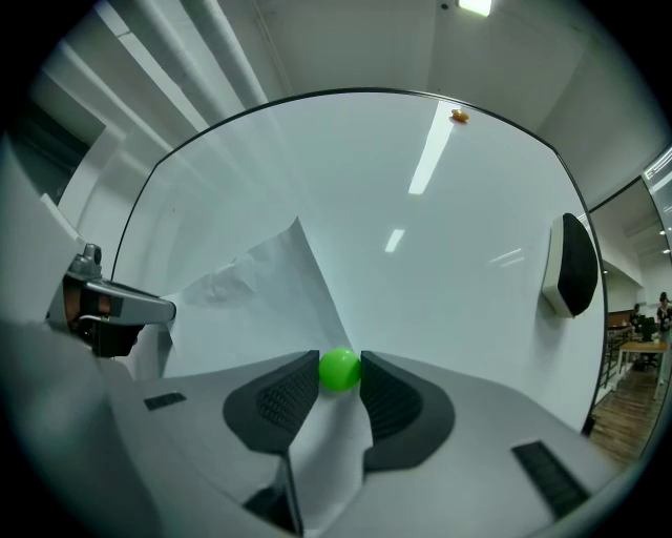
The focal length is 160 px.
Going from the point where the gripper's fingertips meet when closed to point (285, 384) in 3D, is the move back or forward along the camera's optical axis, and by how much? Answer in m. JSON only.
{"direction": "back", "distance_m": 0.040}

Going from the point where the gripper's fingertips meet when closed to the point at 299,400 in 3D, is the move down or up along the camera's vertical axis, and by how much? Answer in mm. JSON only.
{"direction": "down", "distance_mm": 25}

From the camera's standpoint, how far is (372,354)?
0.330 ft

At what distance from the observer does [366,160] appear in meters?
0.152

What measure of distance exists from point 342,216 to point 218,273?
0.129 m

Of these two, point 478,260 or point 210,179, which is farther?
point 210,179

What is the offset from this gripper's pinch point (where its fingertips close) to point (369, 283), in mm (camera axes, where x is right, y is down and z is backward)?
(31, -44, -13)

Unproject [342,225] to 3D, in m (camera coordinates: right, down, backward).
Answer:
(0.004, -0.040, -0.135)

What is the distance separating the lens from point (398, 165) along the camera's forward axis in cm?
14.4

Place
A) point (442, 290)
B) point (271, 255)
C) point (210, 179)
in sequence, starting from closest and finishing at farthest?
point (442, 290), point (271, 255), point (210, 179)

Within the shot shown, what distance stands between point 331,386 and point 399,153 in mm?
233

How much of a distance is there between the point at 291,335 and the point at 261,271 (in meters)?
0.061

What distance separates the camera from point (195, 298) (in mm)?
132

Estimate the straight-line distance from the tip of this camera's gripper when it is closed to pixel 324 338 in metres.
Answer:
0.015

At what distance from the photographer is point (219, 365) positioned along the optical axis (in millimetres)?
117

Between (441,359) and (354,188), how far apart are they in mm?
166

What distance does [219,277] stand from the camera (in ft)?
0.430

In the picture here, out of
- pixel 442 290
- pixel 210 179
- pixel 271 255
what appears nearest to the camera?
pixel 442 290

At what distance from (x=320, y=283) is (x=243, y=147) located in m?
0.292

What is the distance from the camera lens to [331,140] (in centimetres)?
16.7

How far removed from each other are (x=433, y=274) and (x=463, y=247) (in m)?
0.040

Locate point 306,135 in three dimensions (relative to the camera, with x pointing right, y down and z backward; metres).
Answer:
(-0.045, -0.193, -0.182)

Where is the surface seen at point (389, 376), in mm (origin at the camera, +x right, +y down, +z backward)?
(26, 53, -69)

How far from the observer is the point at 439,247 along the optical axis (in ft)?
0.385

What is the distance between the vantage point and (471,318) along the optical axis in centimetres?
10.0

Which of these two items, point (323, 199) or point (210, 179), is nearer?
point (323, 199)
